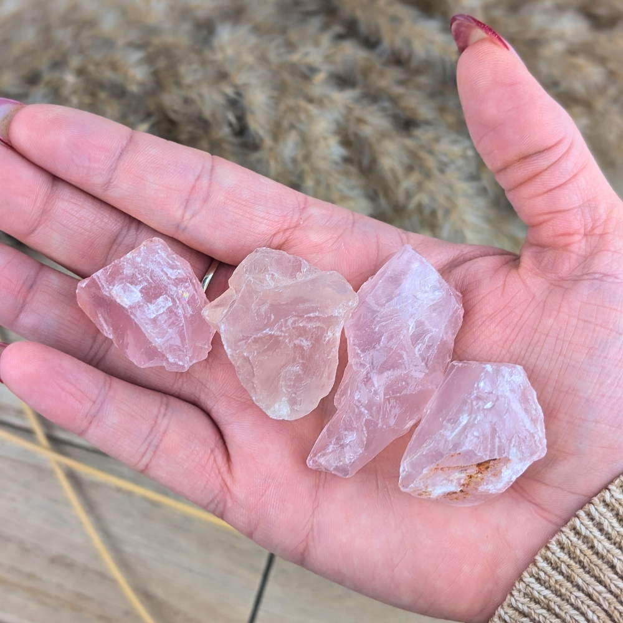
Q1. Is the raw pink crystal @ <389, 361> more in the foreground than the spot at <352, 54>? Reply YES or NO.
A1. YES

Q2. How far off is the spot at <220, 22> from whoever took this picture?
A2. Roughly 20.2 cm

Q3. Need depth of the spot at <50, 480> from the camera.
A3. Roughly 20.6 cm

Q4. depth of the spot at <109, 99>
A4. Roughly 20.1 cm

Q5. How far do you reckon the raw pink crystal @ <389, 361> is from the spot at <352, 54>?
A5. Roughly 7.3 cm

